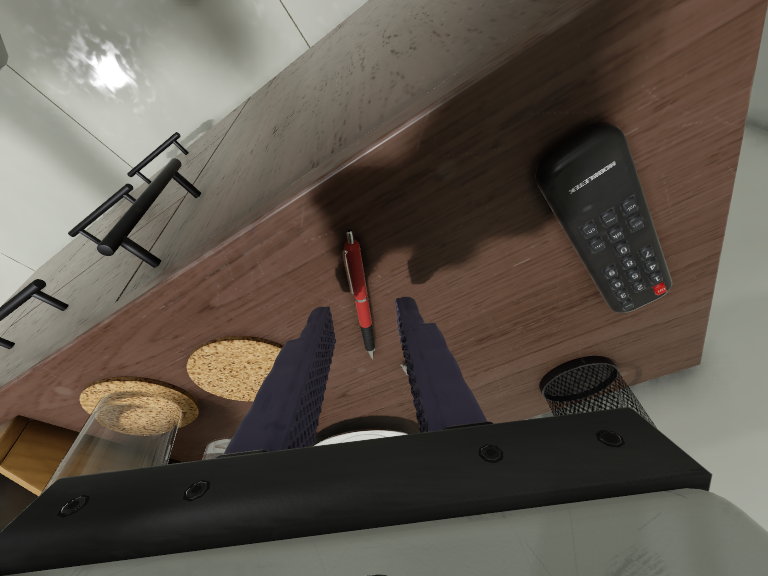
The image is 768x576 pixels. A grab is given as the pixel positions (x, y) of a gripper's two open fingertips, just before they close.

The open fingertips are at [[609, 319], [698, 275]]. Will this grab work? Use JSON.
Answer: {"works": false, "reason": "misses"}

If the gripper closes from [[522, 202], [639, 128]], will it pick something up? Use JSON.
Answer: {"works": false, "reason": "off_balance"}

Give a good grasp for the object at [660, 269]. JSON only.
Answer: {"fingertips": [[559, 260], [661, 202]]}

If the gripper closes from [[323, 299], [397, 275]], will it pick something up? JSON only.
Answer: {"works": true}

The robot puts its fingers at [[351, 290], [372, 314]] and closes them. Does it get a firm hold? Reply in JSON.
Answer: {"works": false, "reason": "too_narrow"}

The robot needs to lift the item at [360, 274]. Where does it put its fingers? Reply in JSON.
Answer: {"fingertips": [[341, 305], [383, 300]]}

